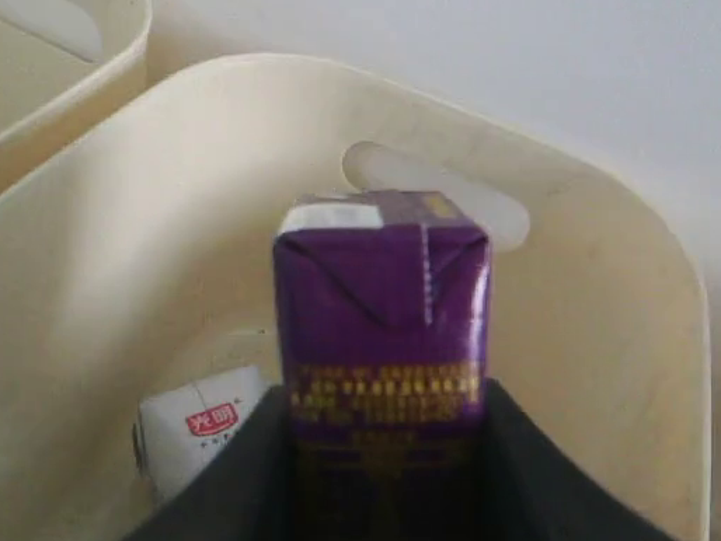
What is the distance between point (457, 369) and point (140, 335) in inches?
7.89

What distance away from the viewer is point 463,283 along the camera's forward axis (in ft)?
0.27

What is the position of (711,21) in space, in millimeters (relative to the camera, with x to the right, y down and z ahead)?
(101, -71, 195)

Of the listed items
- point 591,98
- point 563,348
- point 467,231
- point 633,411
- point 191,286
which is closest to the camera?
point 467,231

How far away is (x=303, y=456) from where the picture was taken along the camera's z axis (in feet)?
0.30

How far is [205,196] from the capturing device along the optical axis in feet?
0.84

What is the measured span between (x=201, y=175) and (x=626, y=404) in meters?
0.16

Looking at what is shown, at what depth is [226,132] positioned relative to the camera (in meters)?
0.25

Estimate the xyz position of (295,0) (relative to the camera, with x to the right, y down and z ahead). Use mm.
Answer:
(-24, -99, 253)

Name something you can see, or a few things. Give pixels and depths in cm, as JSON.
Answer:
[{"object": "purple carton", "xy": [382, 348], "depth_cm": 8.5}, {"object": "white carton", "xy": [195, 429], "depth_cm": 24.3}]

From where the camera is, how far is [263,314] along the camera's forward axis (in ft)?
1.07

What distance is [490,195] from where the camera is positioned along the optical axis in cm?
26.5

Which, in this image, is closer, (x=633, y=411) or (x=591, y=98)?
(x=633, y=411)

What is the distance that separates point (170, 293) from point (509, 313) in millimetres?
133

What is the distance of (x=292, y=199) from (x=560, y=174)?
10.7 cm

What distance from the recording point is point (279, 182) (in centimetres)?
27.7

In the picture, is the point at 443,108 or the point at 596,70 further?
the point at 443,108

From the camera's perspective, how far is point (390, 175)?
0.28 meters
